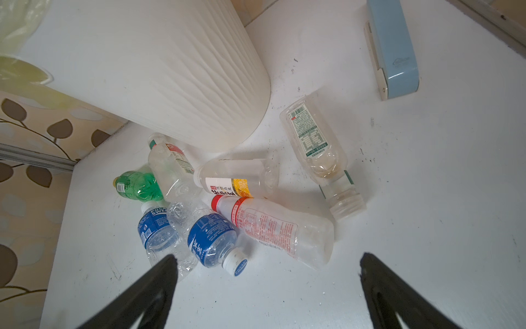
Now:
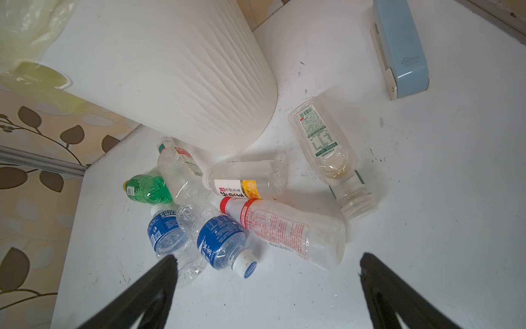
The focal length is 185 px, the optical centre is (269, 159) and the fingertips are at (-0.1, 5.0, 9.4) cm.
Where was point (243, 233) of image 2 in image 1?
[234, 231]
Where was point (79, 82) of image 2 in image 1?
[60, 78]
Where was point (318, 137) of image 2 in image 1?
[309, 136]
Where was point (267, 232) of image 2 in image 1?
[257, 231]
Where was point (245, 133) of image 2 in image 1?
[237, 131]
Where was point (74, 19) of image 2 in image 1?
[52, 13]
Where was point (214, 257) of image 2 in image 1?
[204, 255]
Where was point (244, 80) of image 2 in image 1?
[236, 77]
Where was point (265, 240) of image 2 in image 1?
[256, 239]
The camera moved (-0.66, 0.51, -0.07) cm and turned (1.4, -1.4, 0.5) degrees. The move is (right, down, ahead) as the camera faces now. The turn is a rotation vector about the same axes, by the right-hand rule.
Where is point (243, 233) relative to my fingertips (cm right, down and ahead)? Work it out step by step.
Same point in image 1: (234, 231)
Lens distortion: small
Corrected for the turn = (234, 231) rotated by (-1.4, 1.4, -0.5) degrees = (239, 236)
Disparity in x = 239 - 243 = -4 px, too small to triangulate
Depth ~ 28.8 cm
Right of the camera ~ -4.1 cm
Down from the camera ~ 10.8 cm
Offset = (right, down, depth) - fingertips = (-4.1, 10.8, 28.8) - (-0.1, 5.0, 9.4) = (-4.0, 5.8, 19.4) cm
Between the fingers? no
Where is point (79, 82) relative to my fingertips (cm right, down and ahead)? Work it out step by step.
Same point in image 1: (60, 78)
Lens distortion: small
Corrected for the turn = (60, 78) rotated by (-1.4, 1.4, -0.5) degrees = (71, 87)
Disparity in x = 71 - 79 = -8 px, too small to triangulate
Depth ~ 18.2 cm
Right of the camera ~ -18.9 cm
Down from the camera ~ -7.1 cm
Offset = (right, down, depth) - fingertips = (-18.9, -7.1, 18.2) - (-0.1, 5.0, 9.4) = (-18.8, -12.1, 8.8) cm
Between the fingers? no
